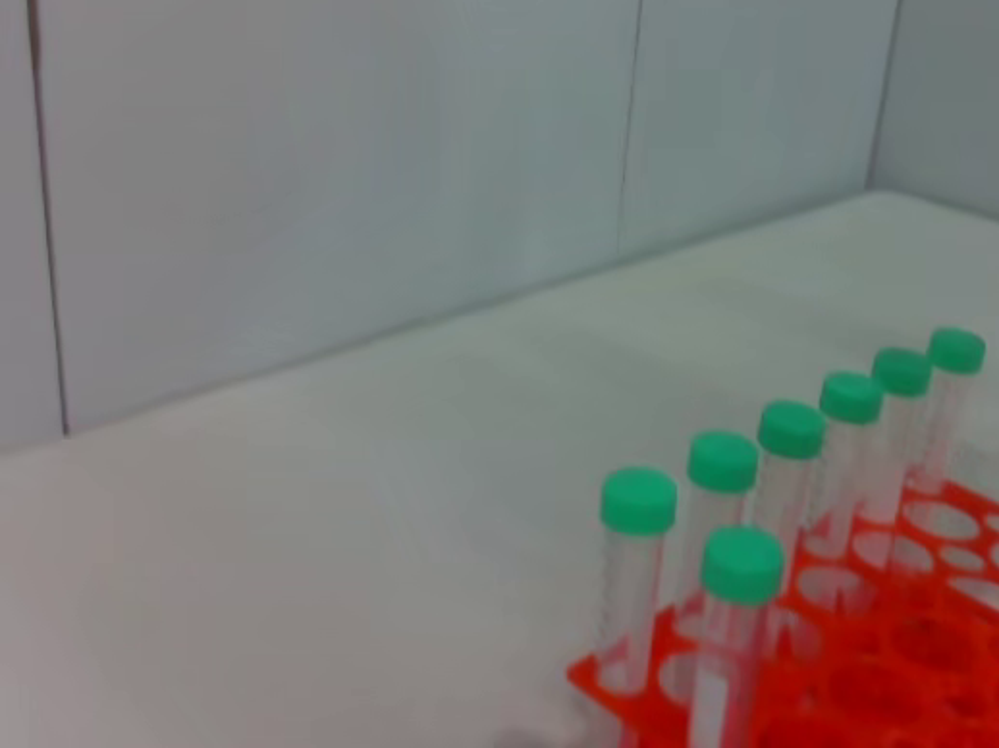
the green cap at pixel (743,556) width (real):
0.8 inches
estimated depth of the green cap at pixel (743,556):
11.9 inches
